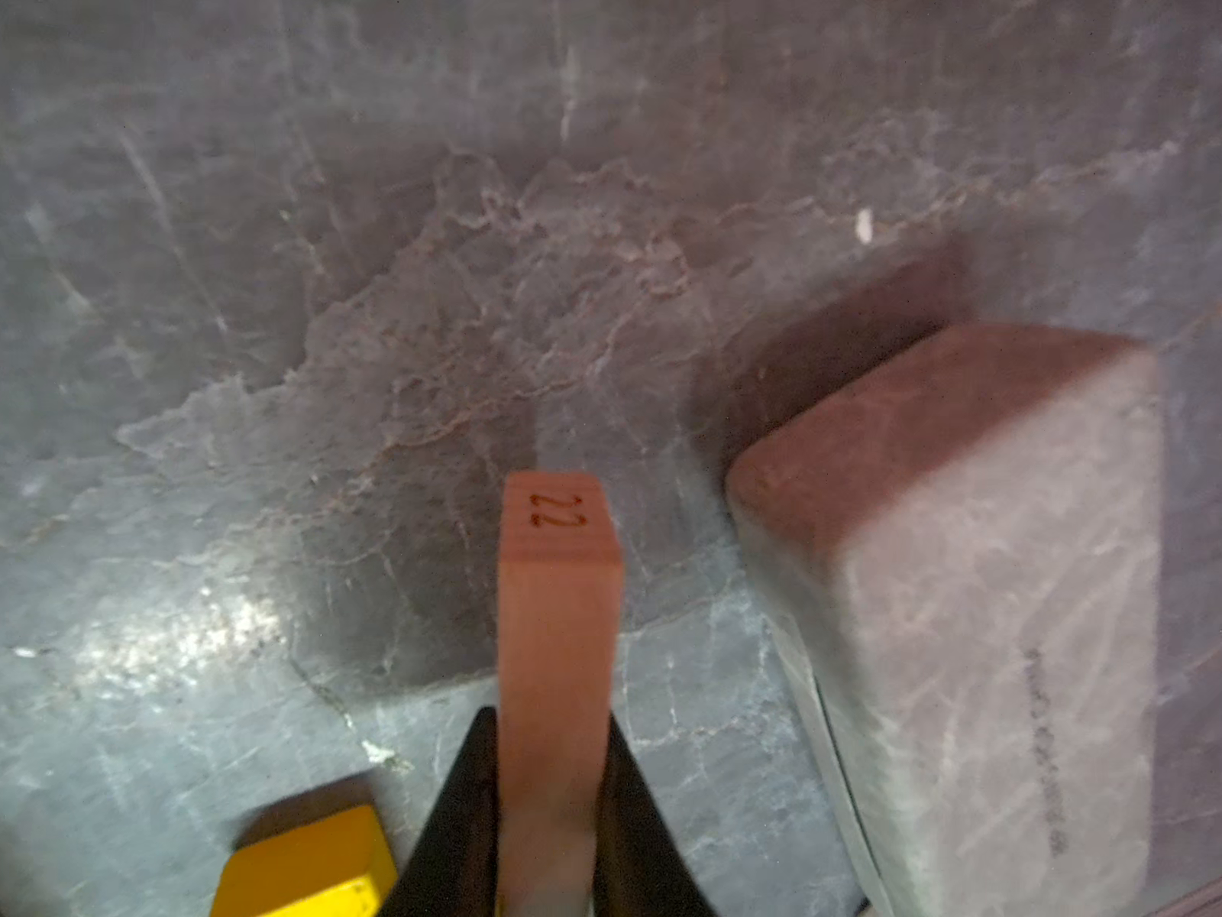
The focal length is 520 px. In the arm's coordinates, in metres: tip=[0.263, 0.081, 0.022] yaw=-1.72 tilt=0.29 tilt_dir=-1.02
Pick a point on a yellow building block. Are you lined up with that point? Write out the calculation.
Yellow building block: at (320, 870)
Where the gripper would land: (542, 742)
Offset right in the image ≈ -0.043 m
Offset up in the image ≈ -0.026 m
Image right, in the arm's axes = (cos(yaw), sin(yaw)) = (cos(-1.72), sin(-1.72)) = (-0.149, -0.989)
Image up, in the arm's axes = (-sin(yaw), cos(yaw)) = (0.989, -0.149)
Move = offset right × image right + offset up × image up = -0.043 × (-0.149, -0.989) + (-0.026) × (0.989, -0.149) = (-0.019, 0.046) m
New position = tip + move = (0.263, 0.081) + (-0.019, 0.046) = (0.244, 0.127) m
Distance to move = √((-0.019)² + 0.046²) = 0.050 m
Lined up (within 0.02 m)? 0.050 ≥ 0.02, so no
